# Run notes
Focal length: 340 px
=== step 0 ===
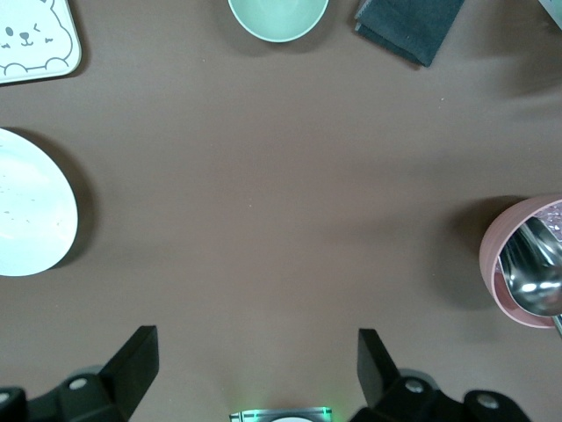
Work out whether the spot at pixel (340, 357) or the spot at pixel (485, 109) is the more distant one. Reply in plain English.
I think the spot at pixel (340, 357).
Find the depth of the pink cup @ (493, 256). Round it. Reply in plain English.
Around 45cm.
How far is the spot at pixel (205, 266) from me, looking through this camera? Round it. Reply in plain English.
Somewhere near 55cm.
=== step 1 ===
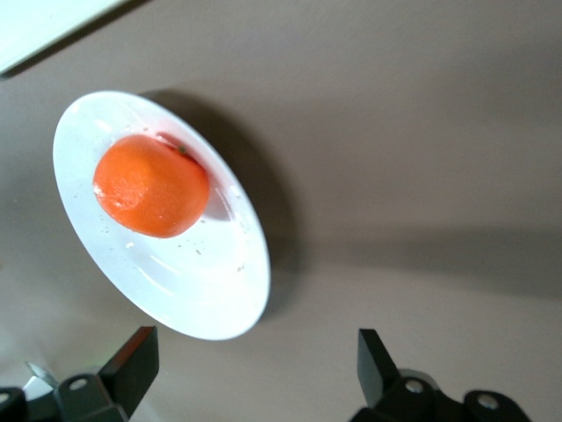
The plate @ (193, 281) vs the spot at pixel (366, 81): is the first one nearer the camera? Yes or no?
no
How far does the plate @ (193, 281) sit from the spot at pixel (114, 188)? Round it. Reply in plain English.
13cm or so.
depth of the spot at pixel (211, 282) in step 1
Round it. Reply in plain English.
It's 30cm away.
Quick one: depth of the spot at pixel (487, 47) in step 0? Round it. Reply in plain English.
45cm or so.
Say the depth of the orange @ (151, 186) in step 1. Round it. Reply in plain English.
About 21cm from the camera.
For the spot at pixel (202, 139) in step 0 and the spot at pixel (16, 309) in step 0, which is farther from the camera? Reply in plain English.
The more distant is the spot at pixel (16, 309) in step 0.
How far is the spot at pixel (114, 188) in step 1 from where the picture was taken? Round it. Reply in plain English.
Its depth is about 22cm.
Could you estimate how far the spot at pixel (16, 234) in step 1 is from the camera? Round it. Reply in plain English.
Its depth is about 50cm.
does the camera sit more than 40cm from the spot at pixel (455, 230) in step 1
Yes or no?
no
